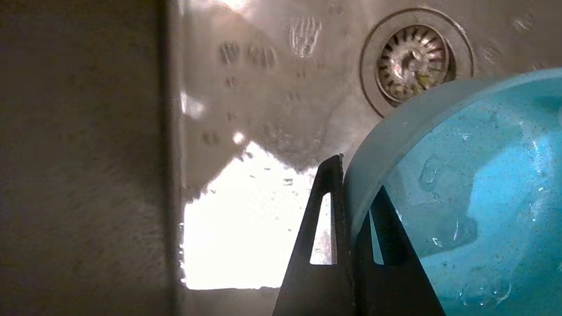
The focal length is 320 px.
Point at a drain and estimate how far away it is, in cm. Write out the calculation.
Pixel: (417, 56)
Endpoints: (360, 77), (462, 31)
Apparent size = sqrt((462 - 360)**2 + (77 - 31)**2) = 112 px
Actual size ~ 11.6 cm
Depth = focal length * actual size / apparent size = 320 * 11.6 / 112 = 33.1 cm
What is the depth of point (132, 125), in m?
0.236
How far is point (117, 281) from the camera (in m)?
0.216
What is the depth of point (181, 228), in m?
0.306
